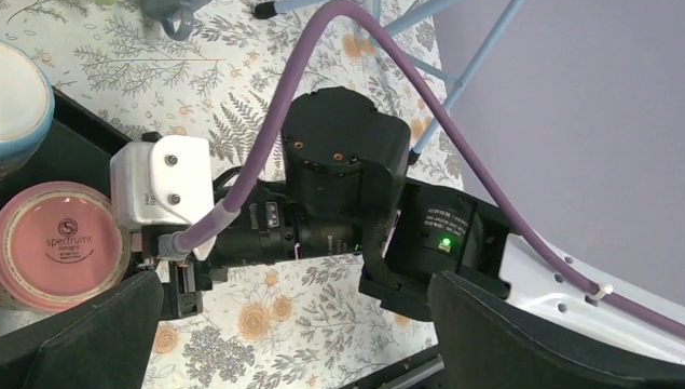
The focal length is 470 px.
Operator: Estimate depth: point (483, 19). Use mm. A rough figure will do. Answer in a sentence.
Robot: Its depth is about 895 millimeters.
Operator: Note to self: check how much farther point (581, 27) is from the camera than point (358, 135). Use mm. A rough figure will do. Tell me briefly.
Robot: Around 541 millimeters deeper.
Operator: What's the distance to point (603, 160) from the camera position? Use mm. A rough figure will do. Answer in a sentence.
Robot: It's about 776 millimeters away.
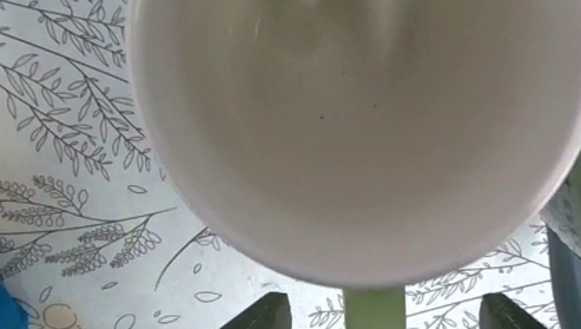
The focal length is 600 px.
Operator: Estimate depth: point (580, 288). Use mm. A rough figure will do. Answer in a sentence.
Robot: Its depth is about 174 millimeters.
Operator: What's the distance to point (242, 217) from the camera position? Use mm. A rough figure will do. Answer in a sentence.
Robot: It's about 111 millimeters away.
